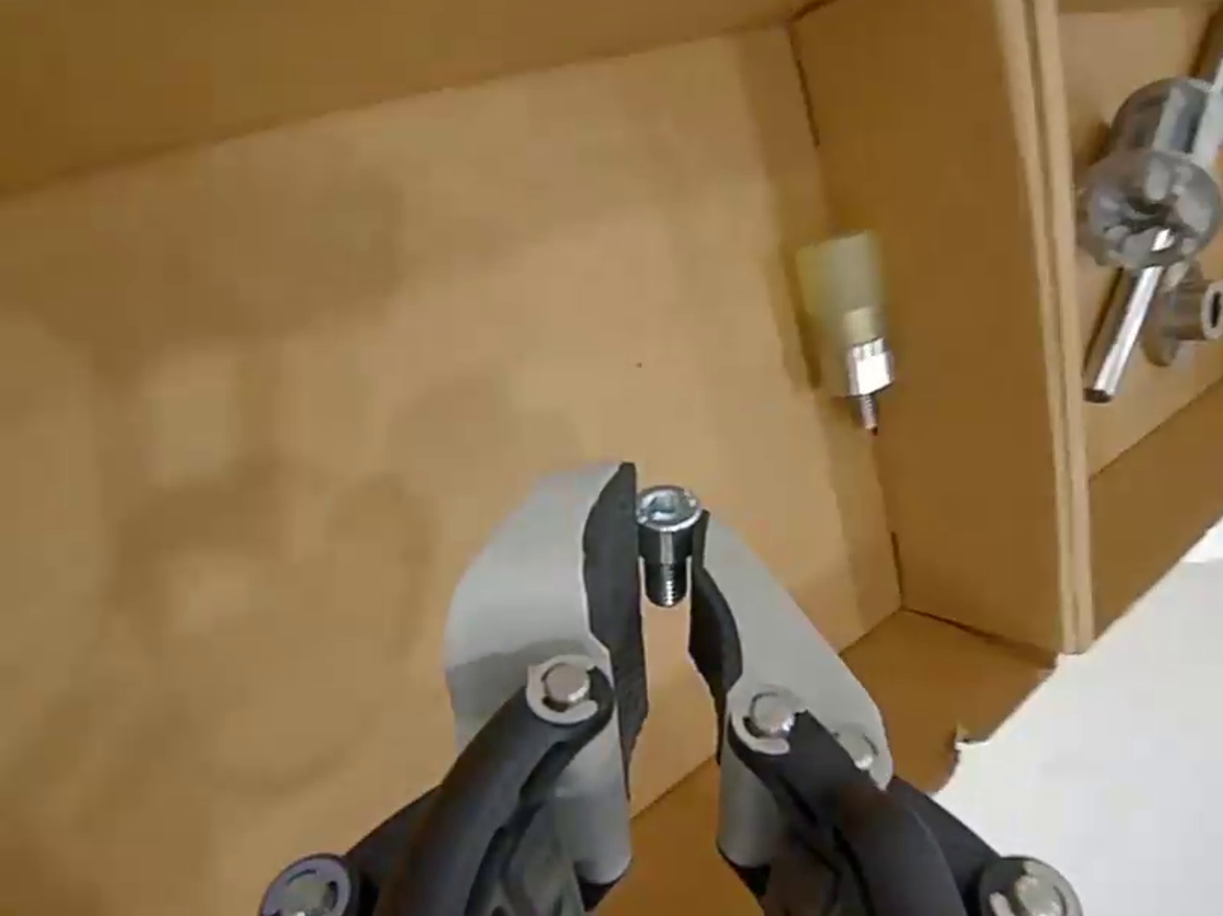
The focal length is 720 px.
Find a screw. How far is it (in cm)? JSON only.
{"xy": [666, 510], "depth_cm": 12.8}
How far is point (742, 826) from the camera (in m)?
0.092
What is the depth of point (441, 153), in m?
0.158
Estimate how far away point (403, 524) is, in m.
0.168
